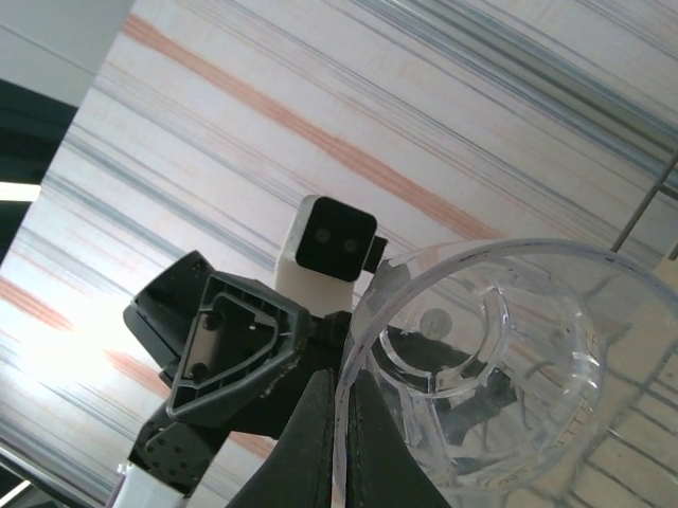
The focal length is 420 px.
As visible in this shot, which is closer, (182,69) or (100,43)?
(182,69)

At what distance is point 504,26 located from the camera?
1.992 ft

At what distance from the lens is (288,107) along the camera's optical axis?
697 mm

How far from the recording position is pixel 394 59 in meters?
0.68

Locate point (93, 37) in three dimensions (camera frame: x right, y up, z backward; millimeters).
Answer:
(-1063, 937, -1810)

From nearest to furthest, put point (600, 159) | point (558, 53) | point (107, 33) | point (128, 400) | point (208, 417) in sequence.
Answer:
point (208, 417) → point (558, 53) → point (600, 159) → point (128, 400) → point (107, 33)

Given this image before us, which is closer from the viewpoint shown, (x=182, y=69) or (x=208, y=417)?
(x=208, y=417)

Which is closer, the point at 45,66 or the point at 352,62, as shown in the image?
the point at 352,62

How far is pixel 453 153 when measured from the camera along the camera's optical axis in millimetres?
680

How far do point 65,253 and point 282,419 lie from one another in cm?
71.9

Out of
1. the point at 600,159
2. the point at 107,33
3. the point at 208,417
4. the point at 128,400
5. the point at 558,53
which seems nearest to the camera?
the point at 208,417

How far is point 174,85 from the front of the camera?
70.7 centimetres

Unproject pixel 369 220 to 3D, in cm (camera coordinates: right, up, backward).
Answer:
(1.8, 1.7, -23.4)

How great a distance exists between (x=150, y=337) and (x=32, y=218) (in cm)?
61.7

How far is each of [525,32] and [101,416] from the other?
956mm

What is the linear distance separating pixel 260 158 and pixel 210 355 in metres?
0.57

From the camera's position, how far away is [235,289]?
0.579ft

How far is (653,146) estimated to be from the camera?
0.63m

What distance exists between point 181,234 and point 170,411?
1.969ft

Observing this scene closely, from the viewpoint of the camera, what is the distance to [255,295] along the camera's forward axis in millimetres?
168

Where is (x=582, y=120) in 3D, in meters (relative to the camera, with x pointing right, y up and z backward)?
(0.388, 0.207, -0.653)

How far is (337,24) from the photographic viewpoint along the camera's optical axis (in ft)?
2.22

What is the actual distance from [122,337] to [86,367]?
9.4 cm
